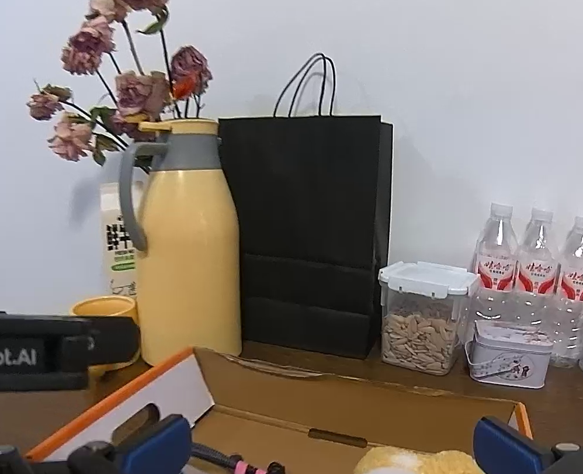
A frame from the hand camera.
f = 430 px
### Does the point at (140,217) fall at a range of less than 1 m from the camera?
Yes

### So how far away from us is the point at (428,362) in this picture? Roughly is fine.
0.52 m

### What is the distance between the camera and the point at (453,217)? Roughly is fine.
0.62 m

